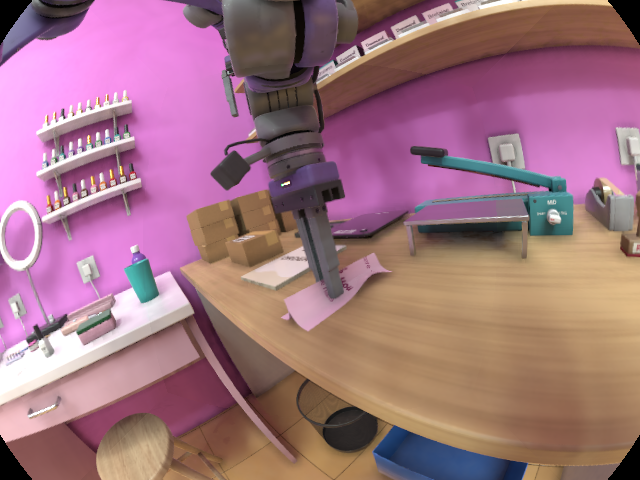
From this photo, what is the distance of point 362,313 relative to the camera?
0.721 ft

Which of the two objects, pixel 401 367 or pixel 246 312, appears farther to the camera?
pixel 246 312

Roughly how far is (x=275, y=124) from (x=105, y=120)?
3.132ft

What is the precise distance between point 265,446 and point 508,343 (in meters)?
1.00

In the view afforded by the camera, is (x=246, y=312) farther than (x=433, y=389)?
Yes

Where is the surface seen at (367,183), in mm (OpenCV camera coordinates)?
(153, -182, 701)

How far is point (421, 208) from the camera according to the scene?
1.300 feet

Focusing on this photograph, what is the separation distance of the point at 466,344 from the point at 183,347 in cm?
47.0

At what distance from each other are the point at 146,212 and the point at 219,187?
1.108ft

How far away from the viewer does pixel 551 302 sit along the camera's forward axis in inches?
4.66

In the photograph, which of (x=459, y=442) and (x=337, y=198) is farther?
(x=337, y=198)

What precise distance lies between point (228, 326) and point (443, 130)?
1038 millimetres

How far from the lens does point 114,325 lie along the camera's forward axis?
0.974ft

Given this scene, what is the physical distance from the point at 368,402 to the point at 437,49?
1.871 feet

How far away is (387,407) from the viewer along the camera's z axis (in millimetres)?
108

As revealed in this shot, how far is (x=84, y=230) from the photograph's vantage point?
0.51 m

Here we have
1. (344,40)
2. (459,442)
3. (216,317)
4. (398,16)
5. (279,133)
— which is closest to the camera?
(459,442)

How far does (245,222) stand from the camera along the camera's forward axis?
2.455 ft

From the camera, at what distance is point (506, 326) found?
0.13m

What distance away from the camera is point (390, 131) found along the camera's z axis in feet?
1.90

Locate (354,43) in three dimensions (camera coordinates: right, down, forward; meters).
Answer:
(0.109, -0.622, 0.518)

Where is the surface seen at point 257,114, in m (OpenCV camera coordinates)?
(-0.065, -0.130, 0.203)

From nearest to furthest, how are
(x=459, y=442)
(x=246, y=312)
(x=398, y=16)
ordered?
(x=459, y=442), (x=246, y=312), (x=398, y=16)
